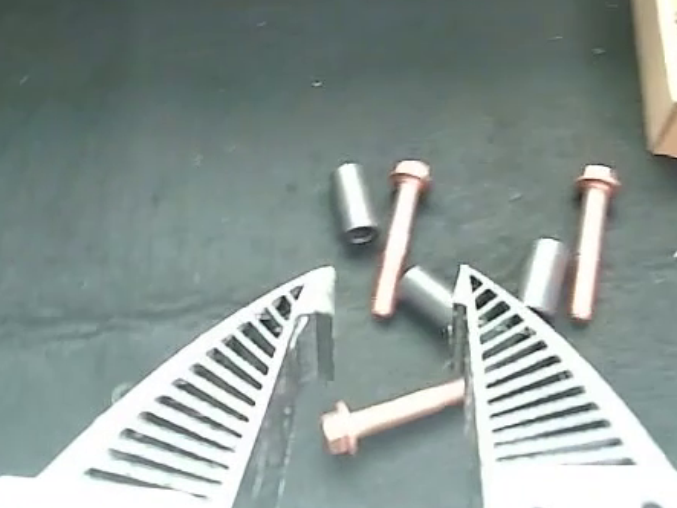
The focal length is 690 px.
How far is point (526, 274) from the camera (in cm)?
29.3
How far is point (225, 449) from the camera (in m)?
0.087
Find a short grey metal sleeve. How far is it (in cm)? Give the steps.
Position in the image: (350, 193)
Edges: (340, 166), (363, 242)
Apparent size = sqrt((363 - 340)^2 + (242 - 166)^2) = 79 px
Actual size: about 3.5 cm
Distance from the camera = focal length * actual size / apparent size = 690 * 3.5 / 79 = 30.6 cm
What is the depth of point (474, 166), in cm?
33.1
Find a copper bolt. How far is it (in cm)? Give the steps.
Position in the image: (343, 426)
Edges: (322, 433), (445, 408)
Apparent size = sqrt((445 - 322)^2 + (433 - 408)^2) = 126 px
Actual size: about 4.9 cm
Distance from the camera = focal length * actual size / apparent size = 690 * 4.9 / 126 = 26.8 cm
